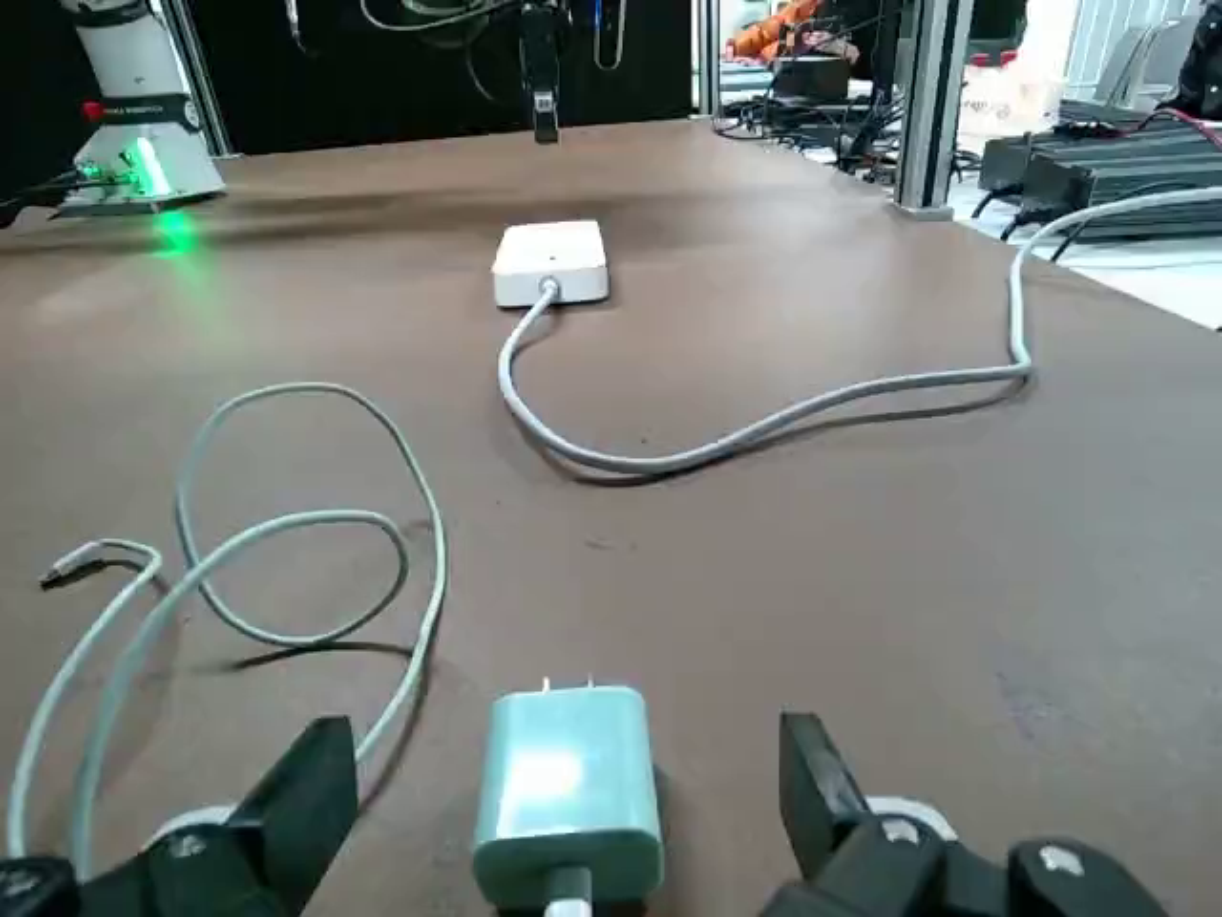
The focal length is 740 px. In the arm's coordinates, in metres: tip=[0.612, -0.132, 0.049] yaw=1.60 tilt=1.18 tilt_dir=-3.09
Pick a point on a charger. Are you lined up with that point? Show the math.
Charger: pixel (571, 795)
Where the gripper would land if lowered straight down: (582, 790)
Error right in the image ≈ -0.003 m
Error up in the image ≈ -0.001 m
Image right, in the arm's axes = (cos(yaw), sin(yaw)) = (cos(1.60), sin(1.60)) = (-0.029, 1.000)
Image up, in the arm's axes = (-sin(yaw), cos(yaw)) = (-1.000, -0.029)
Move = error right × image right + error up × image up = -0.003 × (-0.029, 1.000) + (-0.001) × (-1.000, -0.029) = (0.001, -0.003) m
Goal = tip + move = (0.612, -0.132) + (0.001, -0.003) = (0.613, -0.135) m
Distance to move = √(0.001² + (-0.003)²) = 0.003 m
Lined up (within 0.02 m)? 0.003 < 0.02, so yes
